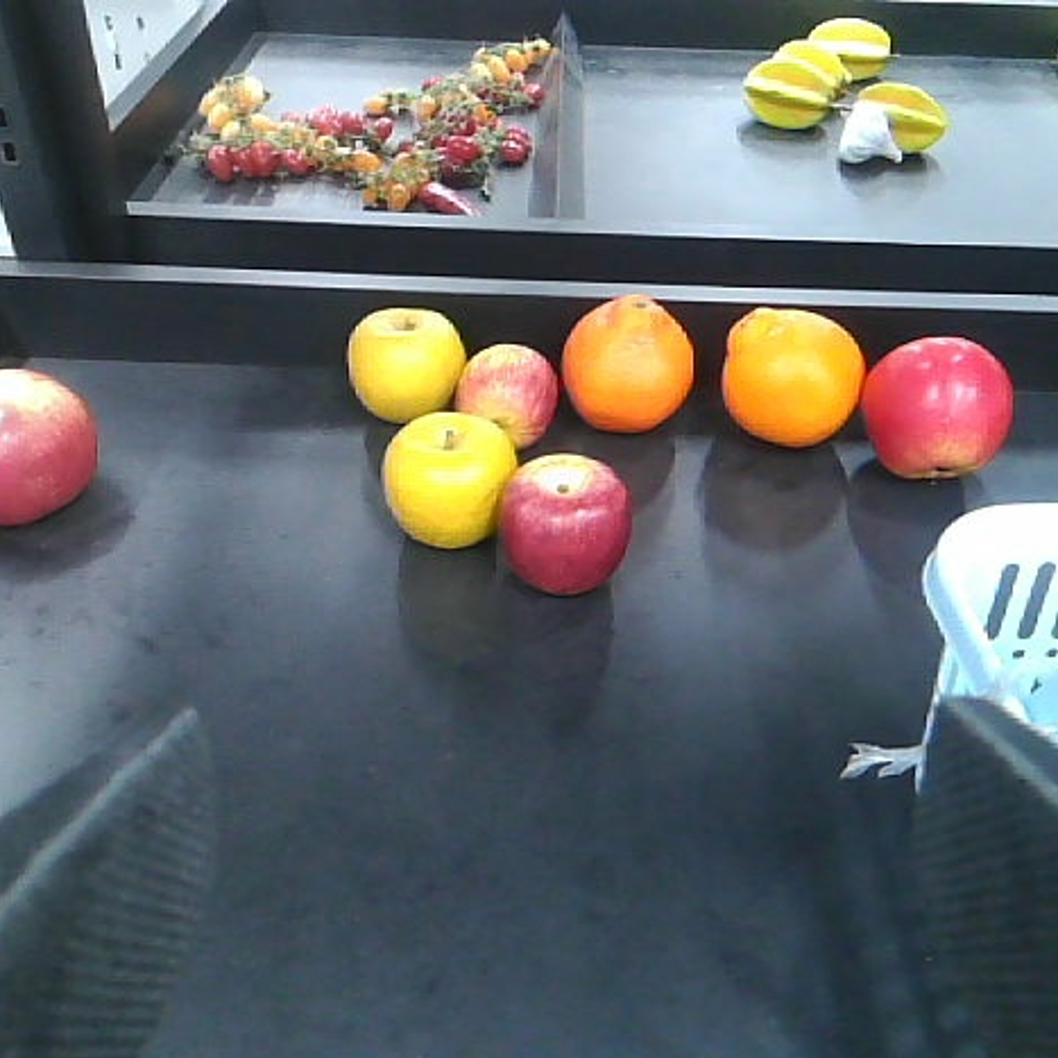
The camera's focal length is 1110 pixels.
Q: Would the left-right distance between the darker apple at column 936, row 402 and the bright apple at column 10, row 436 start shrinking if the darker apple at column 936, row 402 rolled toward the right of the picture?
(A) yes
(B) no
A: (B) no
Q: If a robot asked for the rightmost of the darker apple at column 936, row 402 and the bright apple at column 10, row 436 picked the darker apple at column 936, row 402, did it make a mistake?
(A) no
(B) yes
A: (A) no
